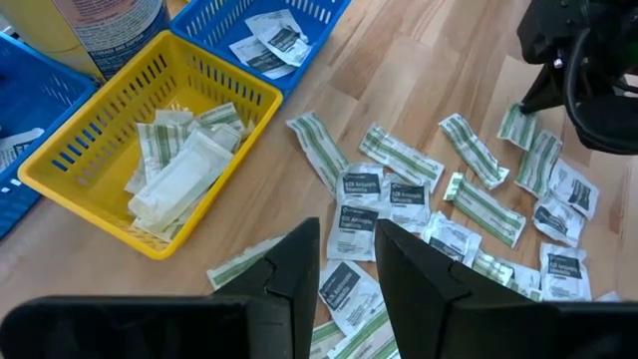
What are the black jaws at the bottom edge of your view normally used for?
Gripping and picking up objects
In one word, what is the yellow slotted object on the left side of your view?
Basket
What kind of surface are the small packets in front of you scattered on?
A wood-patterned surface
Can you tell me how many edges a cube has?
Twelve edges
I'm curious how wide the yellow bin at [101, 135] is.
Probably around 11.7 centimeters.
